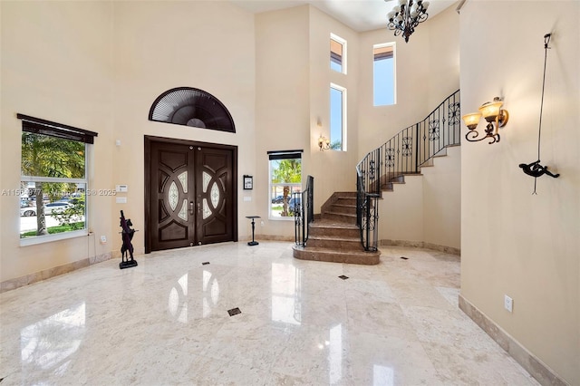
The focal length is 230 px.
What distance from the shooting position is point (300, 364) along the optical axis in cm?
181

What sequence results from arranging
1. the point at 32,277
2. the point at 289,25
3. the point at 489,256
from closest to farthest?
the point at 489,256, the point at 32,277, the point at 289,25

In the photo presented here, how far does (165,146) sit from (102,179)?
135 centimetres

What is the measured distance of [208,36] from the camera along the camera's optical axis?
5.62m

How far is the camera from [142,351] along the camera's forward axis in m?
1.96

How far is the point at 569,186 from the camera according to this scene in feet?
4.73

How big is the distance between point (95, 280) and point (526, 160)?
5.31 meters

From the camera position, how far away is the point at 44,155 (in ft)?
12.1

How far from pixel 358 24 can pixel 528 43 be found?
6102mm

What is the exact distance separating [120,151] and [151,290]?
121 inches

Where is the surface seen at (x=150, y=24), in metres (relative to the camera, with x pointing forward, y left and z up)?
(4.96, 2.97, 3.59)

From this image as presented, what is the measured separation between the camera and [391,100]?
6934 mm

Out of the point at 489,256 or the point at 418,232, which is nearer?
the point at 489,256

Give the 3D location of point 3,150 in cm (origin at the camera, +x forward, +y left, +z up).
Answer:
(313, 386, 57)

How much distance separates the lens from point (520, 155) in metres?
1.84

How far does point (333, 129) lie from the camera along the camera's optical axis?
6.66 metres

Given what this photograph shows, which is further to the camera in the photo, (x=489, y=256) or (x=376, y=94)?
(x=376, y=94)

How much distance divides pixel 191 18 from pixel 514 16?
6.01 m

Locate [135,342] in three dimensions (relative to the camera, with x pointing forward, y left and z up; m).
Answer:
(2.06, 1.37, -1.33)

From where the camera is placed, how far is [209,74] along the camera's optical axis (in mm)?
5621

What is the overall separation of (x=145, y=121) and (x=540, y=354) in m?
6.41

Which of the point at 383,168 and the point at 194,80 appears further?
the point at 383,168

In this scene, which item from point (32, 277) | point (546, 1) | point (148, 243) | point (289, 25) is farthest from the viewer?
point (289, 25)
